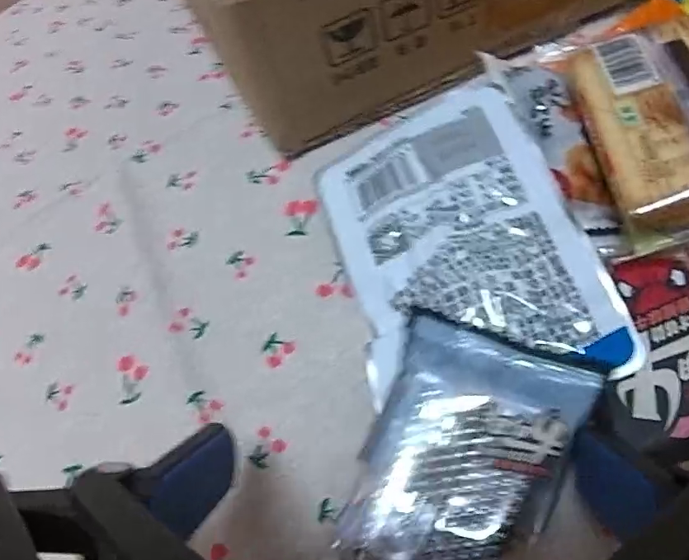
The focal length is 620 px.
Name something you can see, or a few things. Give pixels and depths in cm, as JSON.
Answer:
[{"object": "white printed pouch", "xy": [465, 229], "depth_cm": 18.6}, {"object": "silver-grey packet", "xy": [465, 460], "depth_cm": 14.4}, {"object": "biscuit pack", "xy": [663, 122], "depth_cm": 16.7}, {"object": "empty cardboard box", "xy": [498, 7], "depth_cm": 23.0}]

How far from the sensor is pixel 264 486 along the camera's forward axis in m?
0.17

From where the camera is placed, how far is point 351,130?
0.24m

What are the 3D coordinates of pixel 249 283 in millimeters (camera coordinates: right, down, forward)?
(-33, 1, 213)

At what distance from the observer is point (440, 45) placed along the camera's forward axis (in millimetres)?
233

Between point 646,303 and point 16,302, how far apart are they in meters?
0.24

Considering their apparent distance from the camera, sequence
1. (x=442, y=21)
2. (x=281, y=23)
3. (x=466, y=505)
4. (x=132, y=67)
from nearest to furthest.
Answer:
1. (x=466, y=505)
2. (x=281, y=23)
3. (x=442, y=21)
4. (x=132, y=67)

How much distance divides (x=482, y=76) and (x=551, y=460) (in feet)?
0.58

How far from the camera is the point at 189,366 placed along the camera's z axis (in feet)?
0.65

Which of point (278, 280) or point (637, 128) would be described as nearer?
point (637, 128)

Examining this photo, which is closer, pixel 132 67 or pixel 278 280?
pixel 278 280

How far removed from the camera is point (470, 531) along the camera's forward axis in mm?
135

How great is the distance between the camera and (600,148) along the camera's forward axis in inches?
7.01

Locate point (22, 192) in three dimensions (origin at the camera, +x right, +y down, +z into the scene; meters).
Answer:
(-0.161, -0.043, 0.273)

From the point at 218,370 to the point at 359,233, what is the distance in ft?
0.21

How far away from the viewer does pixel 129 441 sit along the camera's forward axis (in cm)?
18.6

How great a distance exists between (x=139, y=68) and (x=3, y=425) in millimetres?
204

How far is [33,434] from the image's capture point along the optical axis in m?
0.20
